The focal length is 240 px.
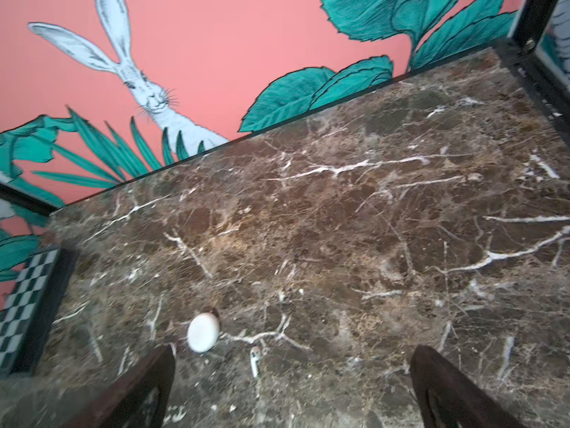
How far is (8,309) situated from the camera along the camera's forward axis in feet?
1.736

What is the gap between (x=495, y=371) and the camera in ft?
0.751

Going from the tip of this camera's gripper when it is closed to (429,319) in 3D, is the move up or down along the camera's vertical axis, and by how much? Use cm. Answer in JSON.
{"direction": "down", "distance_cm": 6.0}

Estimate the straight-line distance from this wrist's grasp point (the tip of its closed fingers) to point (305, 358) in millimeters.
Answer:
239

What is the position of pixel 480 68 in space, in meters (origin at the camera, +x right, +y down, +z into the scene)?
(0.316, -0.219, 0.386)

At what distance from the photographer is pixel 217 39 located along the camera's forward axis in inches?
16.41

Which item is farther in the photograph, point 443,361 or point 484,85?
point 484,85

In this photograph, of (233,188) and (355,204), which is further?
(233,188)

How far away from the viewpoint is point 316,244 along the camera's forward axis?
36.0 cm

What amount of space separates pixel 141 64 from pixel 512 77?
1.994ft

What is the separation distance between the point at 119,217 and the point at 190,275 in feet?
0.974

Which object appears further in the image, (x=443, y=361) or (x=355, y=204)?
(x=355, y=204)

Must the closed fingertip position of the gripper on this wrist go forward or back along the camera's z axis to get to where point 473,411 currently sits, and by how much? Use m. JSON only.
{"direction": "back", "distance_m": 0.034}

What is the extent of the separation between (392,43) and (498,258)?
37.2 centimetres

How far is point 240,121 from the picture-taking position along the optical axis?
54.7cm

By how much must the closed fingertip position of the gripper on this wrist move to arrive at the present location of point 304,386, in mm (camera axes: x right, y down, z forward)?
(23, 144, 193)

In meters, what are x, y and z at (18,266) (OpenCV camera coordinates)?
(-0.726, 0.134, 0.667)

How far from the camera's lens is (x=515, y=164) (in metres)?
0.304

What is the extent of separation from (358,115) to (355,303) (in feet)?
1.017

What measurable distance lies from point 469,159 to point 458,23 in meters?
0.245

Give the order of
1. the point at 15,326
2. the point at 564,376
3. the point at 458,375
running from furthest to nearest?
1. the point at 15,326
2. the point at 564,376
3. the point at 458,375

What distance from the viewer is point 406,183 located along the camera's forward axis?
1.143 ft

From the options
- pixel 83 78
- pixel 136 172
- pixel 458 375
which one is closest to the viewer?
pixel 458 375

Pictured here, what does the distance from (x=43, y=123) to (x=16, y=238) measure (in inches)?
14.43

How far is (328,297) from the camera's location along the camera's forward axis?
1.052ft

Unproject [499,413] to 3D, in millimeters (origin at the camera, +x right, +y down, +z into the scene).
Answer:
(54, 47, 57)

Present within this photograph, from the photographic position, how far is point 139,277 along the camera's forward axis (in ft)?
1.550
